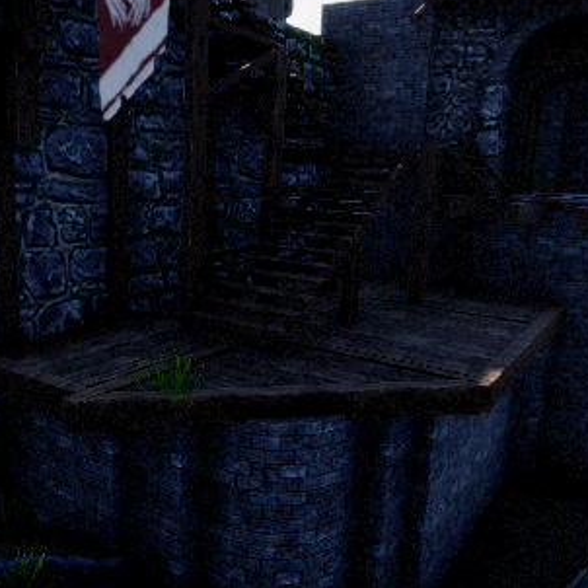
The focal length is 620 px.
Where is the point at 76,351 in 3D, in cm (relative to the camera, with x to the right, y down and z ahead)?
(-323, 84, 892)

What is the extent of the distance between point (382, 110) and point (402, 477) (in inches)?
392

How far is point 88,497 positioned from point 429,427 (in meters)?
4.90

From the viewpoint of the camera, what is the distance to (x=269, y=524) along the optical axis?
313 inches

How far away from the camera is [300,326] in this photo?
439 inches

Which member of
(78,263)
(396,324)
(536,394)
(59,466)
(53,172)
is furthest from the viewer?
(536,394)

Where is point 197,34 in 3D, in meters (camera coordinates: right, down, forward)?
(-1.44, -3.78, 8.88)

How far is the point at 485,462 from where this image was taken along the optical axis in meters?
12.8

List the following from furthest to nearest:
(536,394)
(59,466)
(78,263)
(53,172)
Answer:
(536,394) > (78,263) > (53,172) > (59,466)

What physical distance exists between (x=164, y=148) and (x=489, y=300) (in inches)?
312

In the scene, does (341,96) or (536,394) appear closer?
(536,394)

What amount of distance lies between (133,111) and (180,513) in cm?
657

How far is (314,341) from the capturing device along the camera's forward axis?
10080 millimetres

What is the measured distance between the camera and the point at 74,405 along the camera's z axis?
7.04 metres

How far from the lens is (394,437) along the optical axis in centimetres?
868

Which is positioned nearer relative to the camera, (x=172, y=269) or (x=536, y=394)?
(x=172, y=269)

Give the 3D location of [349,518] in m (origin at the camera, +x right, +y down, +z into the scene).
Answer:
(0.71, 3.08, 8.71)

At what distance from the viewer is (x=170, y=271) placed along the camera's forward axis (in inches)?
468

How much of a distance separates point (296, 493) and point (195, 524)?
58.2 inches

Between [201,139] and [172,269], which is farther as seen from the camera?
[172,269]

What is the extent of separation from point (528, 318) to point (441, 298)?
6.69ft

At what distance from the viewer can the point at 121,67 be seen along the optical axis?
6600 millimetres

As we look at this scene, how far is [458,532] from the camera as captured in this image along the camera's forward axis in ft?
38.0
